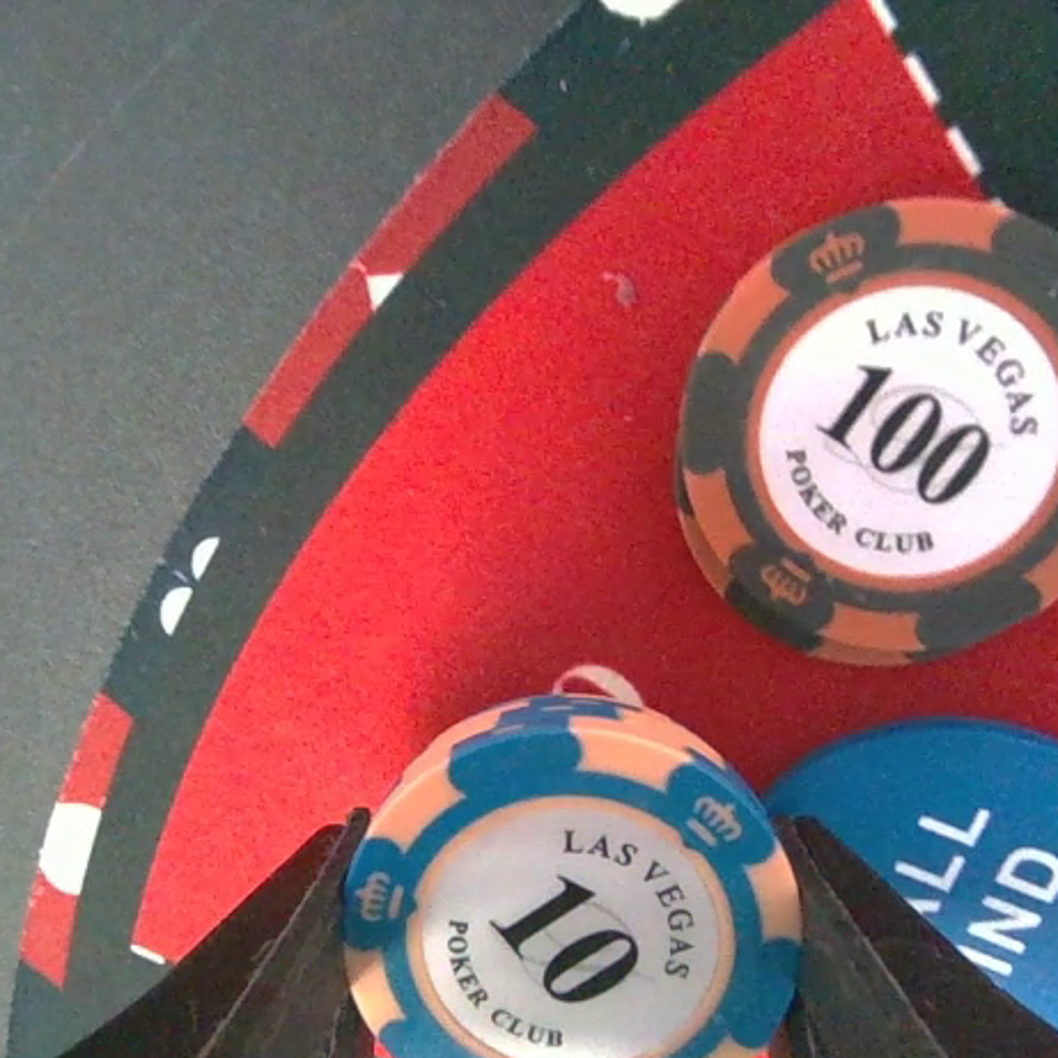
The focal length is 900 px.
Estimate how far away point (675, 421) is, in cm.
9.2
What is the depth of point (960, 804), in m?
0.092
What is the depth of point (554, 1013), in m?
0.077
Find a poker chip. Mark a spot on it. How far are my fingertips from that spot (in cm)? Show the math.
Where the fingertips would meet: at (567, 866), depth ≈ 9.6 cm
Poker chip: at (574, 923), depth ≈ 7.5 cm
Ahead = object depth − fingertip depth = 7.5 − 9.6 = -2.1 cm
Right of the fingertips ≈ 0.0 cm
Down from the fingertips ≈ -0.2 cm
Total distance = √(ahead² + right² + down²) = √((-2.1)² + 0.0² + (-0.2)²) = 2.1 cm
